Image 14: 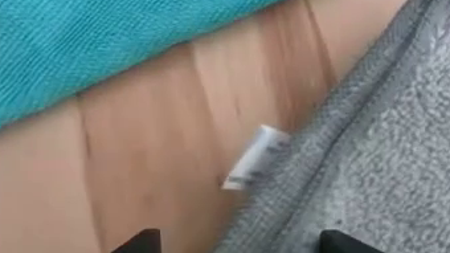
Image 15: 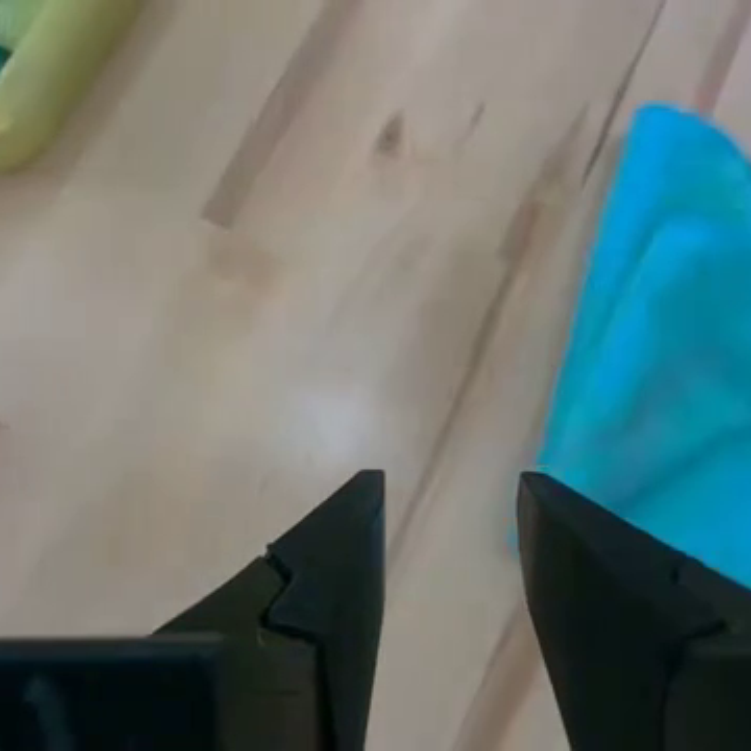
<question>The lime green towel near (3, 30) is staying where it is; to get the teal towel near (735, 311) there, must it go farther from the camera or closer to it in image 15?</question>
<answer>closer</answer>
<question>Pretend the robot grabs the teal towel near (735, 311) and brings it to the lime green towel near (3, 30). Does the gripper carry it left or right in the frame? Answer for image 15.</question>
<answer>left</answer>
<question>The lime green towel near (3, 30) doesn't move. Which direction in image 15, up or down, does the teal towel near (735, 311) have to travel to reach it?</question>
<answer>up</answer>
